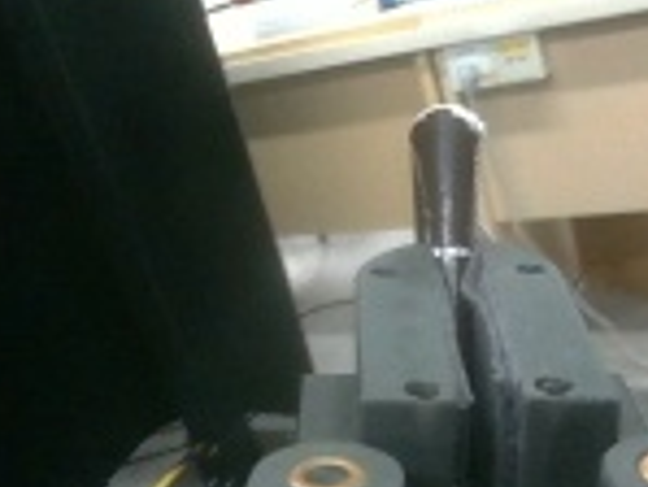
What is the depth value of the spot at 15,402? -> 155 cm
Quick one: depth of the spot at 76,267? -> 164 cm
How far is it from the spot at 76,267 over to the spot at 332,219? -> 53 cm
distance from camera to the spot at 150,6? -> 139 cm
Along the viewing direction, how far away is the spot at 332,219? -> 191 cm
Distance of the spot at 219,210 from camera < 80 cm? Reply YES or NO. -> NO
Is the spot at 611,76 out past 65 cm from the camera? Reply YES or NO. -> YES
